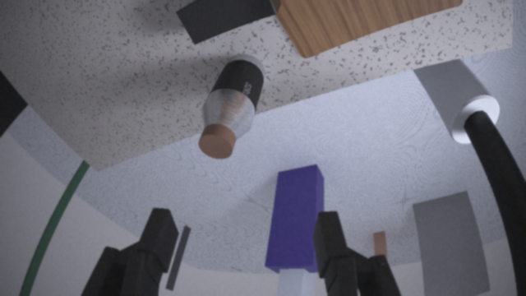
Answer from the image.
**distance from fingertips to the block at (223, 16)?
a: 25.4 cm
b: 16.9 cm
c: 11.2 cm**
b

**To get my fingers lined up with the bottle at (231, 105), which way and how far do I move sideways?**
Left: 1.8 cm.

**How far is the surface at (52, 25) from where the fingertips are?
a: 41.1 cm
b: 77.2 cm**
a

**How far do I shift left or right to line up with the surface at (80, 67)?
a: left: 28.9 cm
b: right: 28.9 cm**
a

**From the camera, how far is the bottle at (231, 105)?
a: 20.1 cm
b: 11.4 cm
c: 6.5 cm**
a

**Determine the left-right offset of the surface at (103, 14) from the fingertips.
a: right: 19.7 cm
b: left: 19.7 cm**
b

